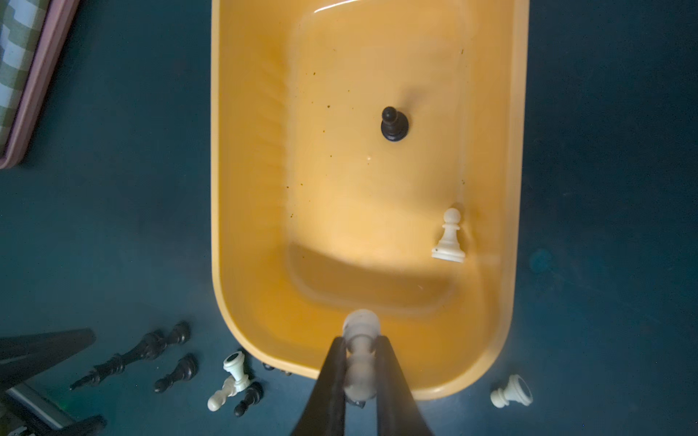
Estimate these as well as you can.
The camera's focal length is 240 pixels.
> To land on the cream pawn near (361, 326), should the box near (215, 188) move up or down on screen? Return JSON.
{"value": "down"}
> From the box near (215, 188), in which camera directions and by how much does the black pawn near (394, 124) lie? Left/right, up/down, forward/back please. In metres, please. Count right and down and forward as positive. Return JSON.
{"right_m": 0.110, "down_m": -0.042, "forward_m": 0.019}
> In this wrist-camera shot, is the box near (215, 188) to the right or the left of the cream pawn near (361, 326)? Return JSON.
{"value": "left"}
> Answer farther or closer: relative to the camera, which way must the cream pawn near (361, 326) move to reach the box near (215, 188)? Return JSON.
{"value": "farther"}
